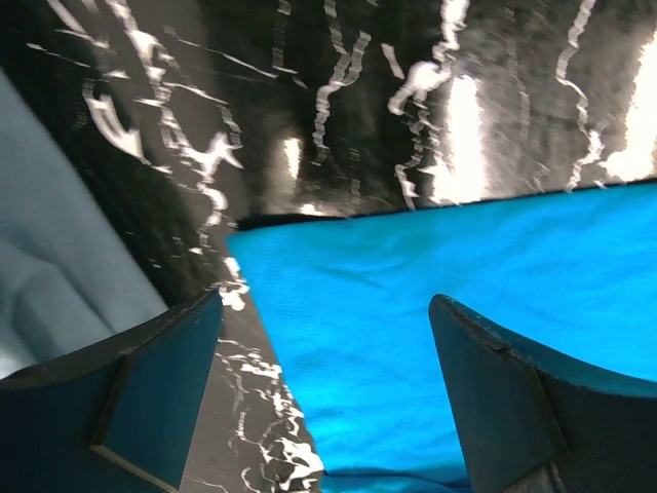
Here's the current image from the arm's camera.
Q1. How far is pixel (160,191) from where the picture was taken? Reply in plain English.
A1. Roughly 16.6 centimetres.

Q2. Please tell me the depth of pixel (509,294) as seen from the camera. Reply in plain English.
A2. Looks like 18.1 centimetres.

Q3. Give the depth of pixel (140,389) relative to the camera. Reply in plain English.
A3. It's roughly 8.8 centimetres from the lens.

